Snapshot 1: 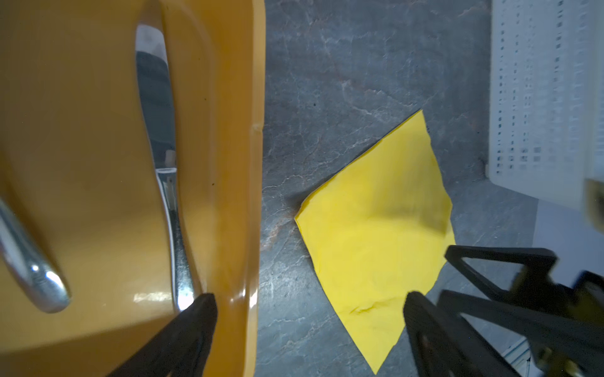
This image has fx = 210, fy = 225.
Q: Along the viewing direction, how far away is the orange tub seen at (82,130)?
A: 11.5 cm
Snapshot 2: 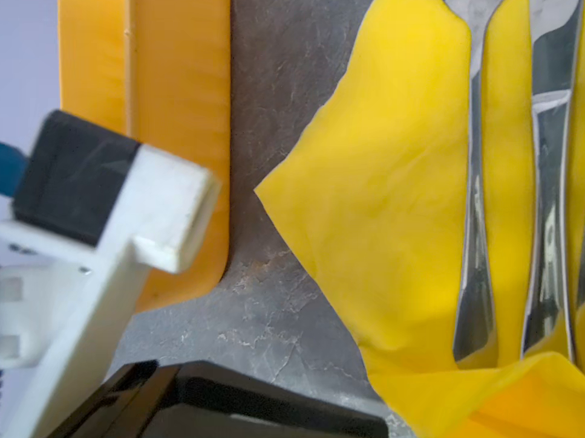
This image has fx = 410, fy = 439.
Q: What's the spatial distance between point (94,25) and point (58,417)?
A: 30.9 cm
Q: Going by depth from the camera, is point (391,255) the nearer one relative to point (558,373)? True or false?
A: false
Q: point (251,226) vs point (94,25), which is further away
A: point (94,25)
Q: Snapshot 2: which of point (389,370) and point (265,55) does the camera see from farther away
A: point (265,55)
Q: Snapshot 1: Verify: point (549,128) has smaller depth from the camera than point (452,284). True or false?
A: true
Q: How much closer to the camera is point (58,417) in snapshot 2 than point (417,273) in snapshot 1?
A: 14.3 cm
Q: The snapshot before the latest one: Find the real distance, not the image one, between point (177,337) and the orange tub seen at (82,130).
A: 11.8 cm
